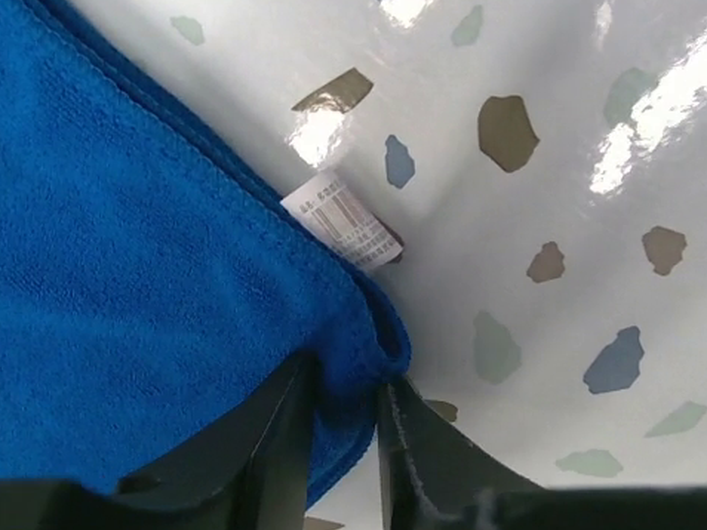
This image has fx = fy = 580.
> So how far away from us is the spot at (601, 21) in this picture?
4.3in.
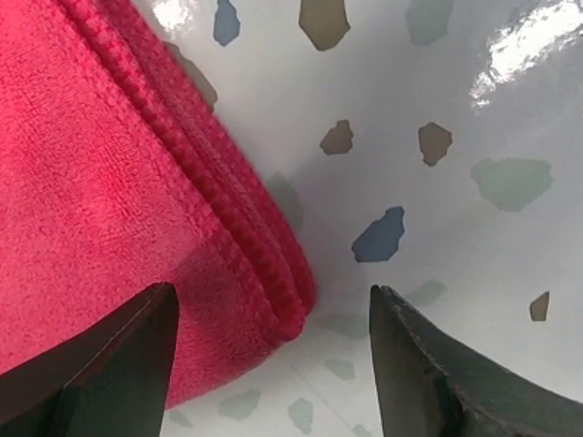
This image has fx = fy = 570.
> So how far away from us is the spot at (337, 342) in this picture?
6.8in.
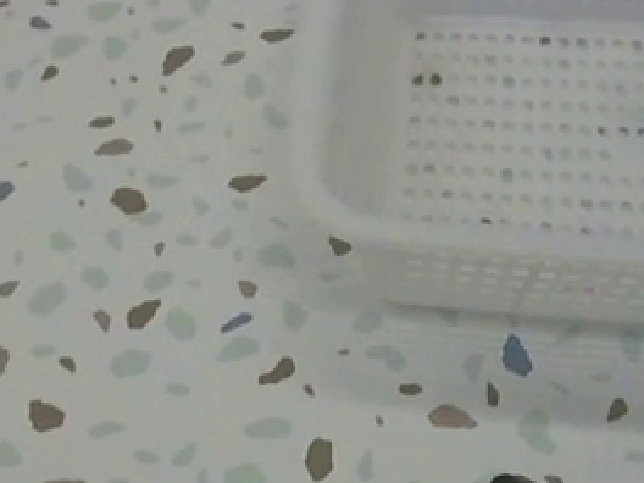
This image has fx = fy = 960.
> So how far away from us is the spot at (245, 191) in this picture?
19.9in.
